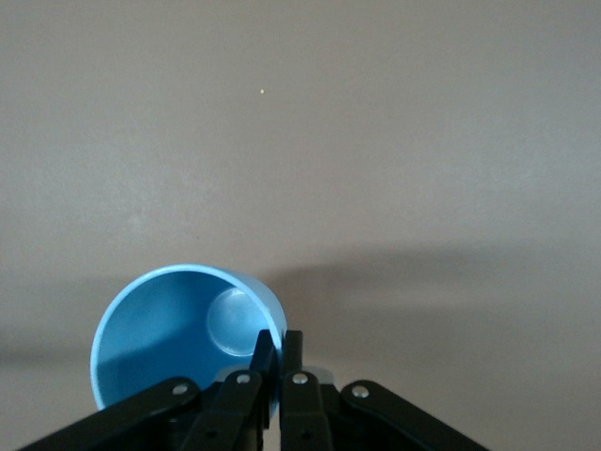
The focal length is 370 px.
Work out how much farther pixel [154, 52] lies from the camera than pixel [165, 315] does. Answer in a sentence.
Pixel [154, 52] sits 0.11m further back.
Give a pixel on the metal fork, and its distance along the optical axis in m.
There isn't a metal fork in this view.
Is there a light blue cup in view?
yes
